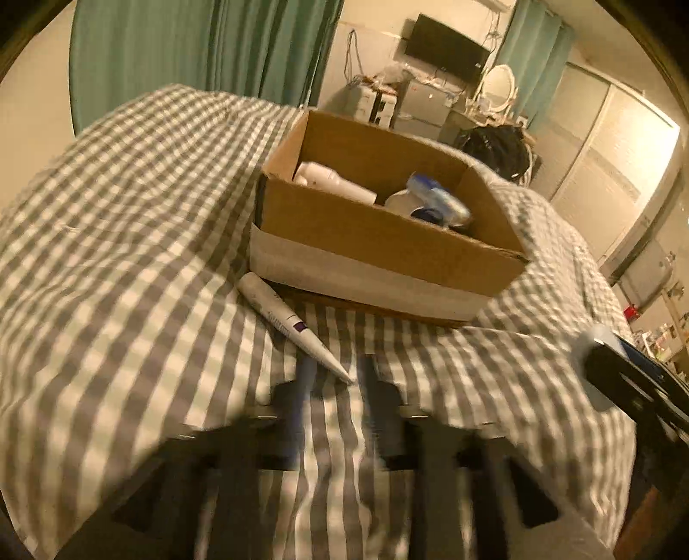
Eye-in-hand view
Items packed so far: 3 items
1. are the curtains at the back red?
No, the curtains are green.
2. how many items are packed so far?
3 items
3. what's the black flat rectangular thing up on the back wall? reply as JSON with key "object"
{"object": "TV"}
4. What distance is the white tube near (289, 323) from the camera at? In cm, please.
18.8
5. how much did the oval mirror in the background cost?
Can't tell from the photo.
